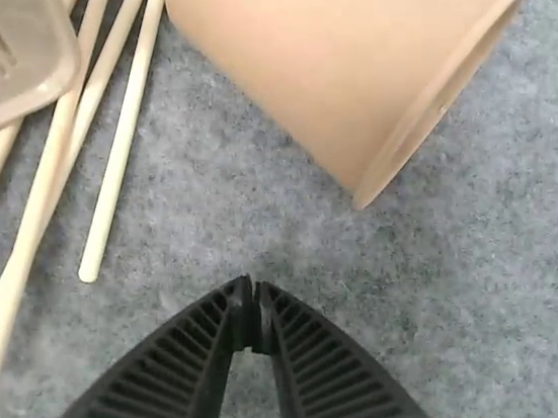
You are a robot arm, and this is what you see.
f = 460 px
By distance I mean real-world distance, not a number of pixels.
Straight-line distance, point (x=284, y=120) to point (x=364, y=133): 30 mm.
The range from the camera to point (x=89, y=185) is 154 mm.
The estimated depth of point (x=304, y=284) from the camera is 155 mm.
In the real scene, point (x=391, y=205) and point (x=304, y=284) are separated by 45 mm, point to point.
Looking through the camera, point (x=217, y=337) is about 105 mm away.
